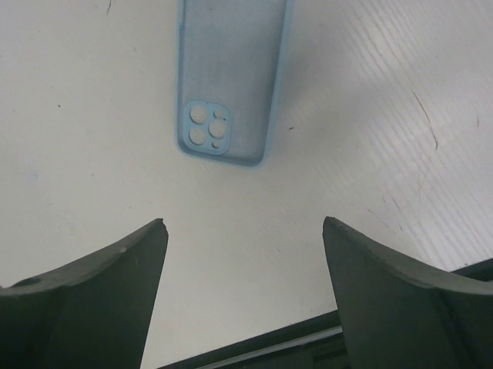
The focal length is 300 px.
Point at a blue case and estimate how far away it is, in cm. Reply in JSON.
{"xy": [232, 40], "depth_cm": 22.6}
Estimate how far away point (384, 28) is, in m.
0.203
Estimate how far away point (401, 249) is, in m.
0.267
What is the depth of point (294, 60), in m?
0.224
